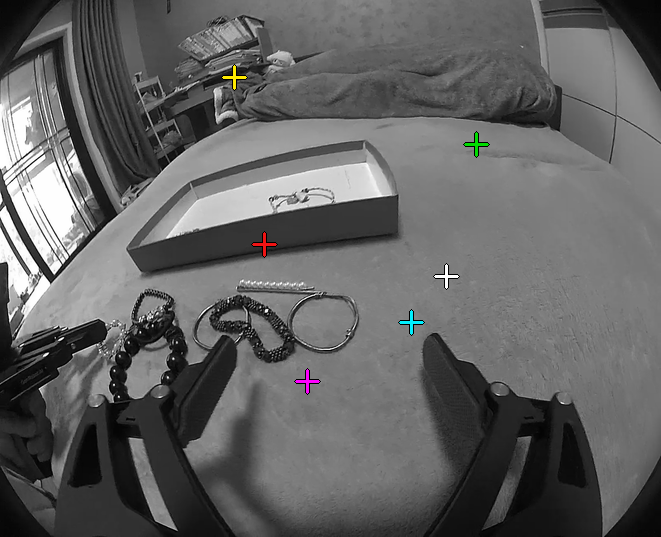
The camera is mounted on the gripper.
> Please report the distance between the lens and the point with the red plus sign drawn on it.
It's about 0.221m away.
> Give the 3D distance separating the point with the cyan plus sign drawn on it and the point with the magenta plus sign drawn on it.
Approximately 0.072m.
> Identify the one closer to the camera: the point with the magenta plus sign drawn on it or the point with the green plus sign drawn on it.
The point with the magenta plus sign drawn on it is in front.
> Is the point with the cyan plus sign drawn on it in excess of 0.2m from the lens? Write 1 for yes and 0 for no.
0
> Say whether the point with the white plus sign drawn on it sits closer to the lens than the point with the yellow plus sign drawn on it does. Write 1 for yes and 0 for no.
1
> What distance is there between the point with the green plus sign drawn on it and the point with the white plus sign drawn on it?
Around 0.415m.
